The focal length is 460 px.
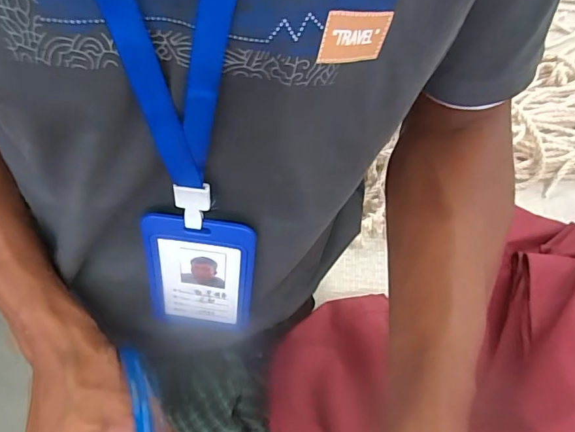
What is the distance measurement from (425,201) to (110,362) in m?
0.226

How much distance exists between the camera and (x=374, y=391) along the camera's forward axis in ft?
1.280

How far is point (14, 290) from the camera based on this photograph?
0.288 metres

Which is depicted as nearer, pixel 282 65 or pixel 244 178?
pixel 282 65

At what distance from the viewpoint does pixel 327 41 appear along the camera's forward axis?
0.184 metres

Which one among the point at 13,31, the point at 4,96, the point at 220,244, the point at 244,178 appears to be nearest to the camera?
the point at 13,31

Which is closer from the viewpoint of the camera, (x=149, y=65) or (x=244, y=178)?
(x=149, y=65)

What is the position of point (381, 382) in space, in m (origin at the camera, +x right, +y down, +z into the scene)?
(0.076, 0.134, 0.396)

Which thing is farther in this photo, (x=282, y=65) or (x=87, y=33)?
(x=282, y=65)

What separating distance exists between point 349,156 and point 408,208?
0.299 feet

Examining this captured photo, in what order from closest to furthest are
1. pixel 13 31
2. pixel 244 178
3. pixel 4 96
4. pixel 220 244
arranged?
pixel 13 31 → pixel 4 96 → pixel 244 178 → pixel 220 244

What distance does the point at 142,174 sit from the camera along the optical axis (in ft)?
0.748

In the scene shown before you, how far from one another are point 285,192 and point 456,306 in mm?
115

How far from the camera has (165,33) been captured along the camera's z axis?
0.579ft

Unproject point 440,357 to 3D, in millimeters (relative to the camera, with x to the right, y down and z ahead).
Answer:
(79, 73, 253)

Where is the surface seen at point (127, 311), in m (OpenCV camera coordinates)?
(-0.118, 0.069, 0.336)

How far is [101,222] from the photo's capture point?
256 millimetres

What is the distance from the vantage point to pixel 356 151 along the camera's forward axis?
24.6 centimetres

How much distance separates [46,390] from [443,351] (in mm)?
234

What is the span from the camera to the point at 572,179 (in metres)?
0.606

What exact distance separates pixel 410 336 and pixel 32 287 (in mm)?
236

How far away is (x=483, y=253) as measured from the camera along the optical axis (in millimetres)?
279
